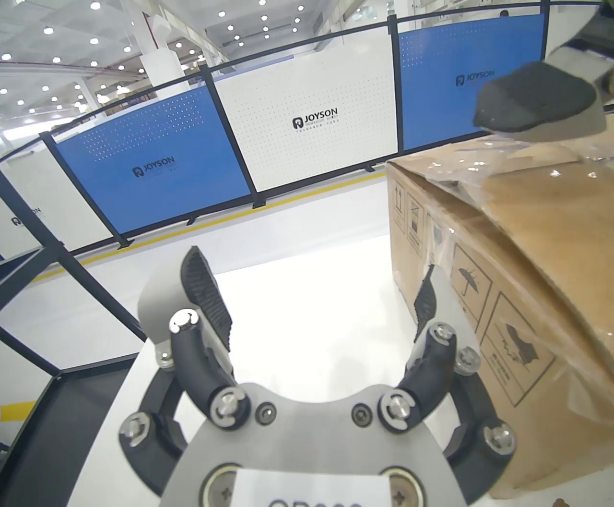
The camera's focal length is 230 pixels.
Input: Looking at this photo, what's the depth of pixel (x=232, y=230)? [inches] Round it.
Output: Maybe 78 inches.
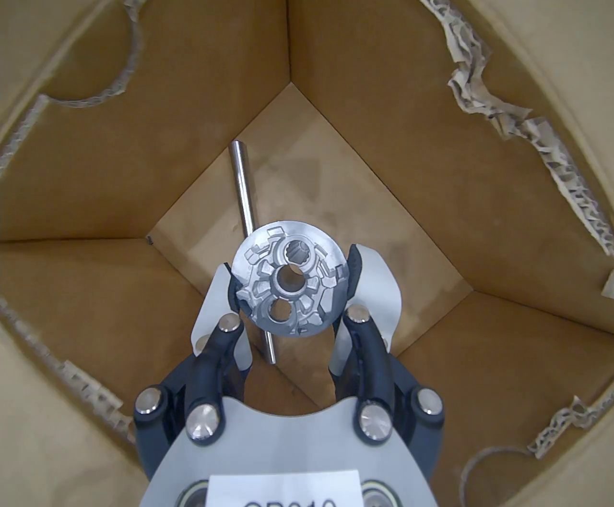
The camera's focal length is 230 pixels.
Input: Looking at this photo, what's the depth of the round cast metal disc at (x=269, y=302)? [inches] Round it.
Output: Maybe 4 inches.
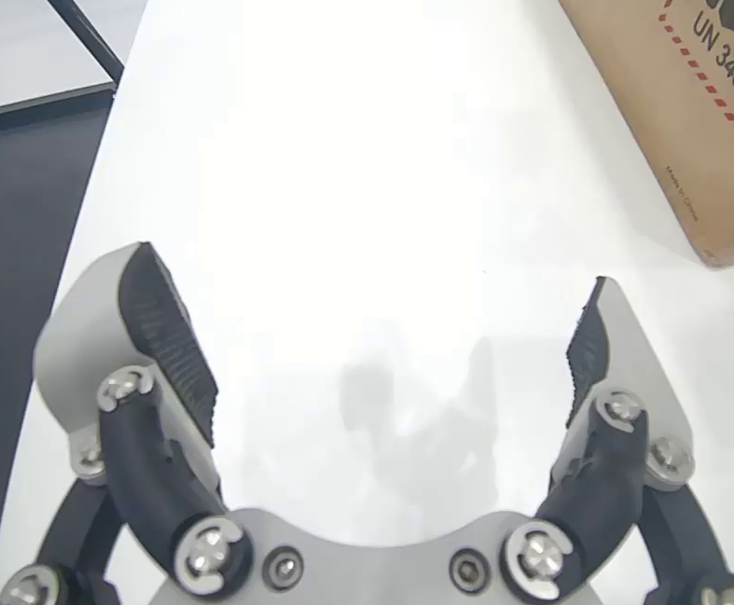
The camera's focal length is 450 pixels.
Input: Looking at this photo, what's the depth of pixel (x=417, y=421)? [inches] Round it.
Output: Maybe 9 inches.
